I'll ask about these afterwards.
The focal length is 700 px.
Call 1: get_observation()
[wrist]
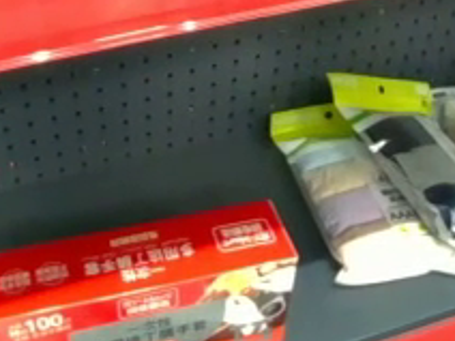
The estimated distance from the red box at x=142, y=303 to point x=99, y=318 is 33 mm.
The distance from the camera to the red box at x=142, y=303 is 501 mm.
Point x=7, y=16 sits 259 mm from the camera.
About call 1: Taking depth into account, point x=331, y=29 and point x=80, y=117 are 281 mm apart.
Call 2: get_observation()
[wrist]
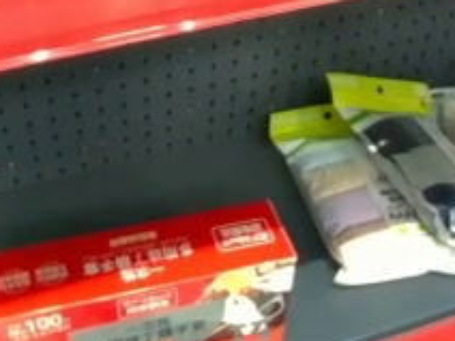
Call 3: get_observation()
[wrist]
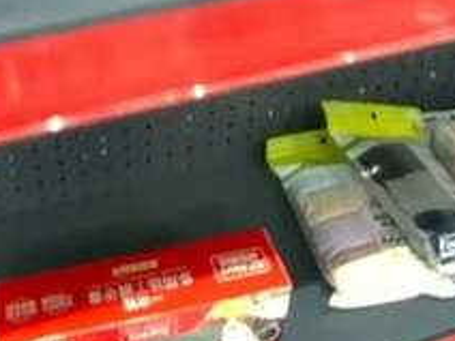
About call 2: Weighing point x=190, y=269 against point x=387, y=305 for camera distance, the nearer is point x=190, y=269.
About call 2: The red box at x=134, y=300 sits 498 mm from the camera.
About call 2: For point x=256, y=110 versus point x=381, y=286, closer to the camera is point x=381, y=286.
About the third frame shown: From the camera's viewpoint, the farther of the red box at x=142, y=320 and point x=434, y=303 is point x=434, y=303.
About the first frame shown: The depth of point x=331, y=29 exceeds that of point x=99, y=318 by 251 mm.
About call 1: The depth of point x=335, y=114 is 767 mm.
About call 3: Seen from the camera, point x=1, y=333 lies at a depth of 497 mm.
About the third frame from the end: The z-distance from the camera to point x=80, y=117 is 693 mm.
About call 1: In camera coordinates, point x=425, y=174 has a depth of 677 mm.
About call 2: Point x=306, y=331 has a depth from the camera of 611 mm.
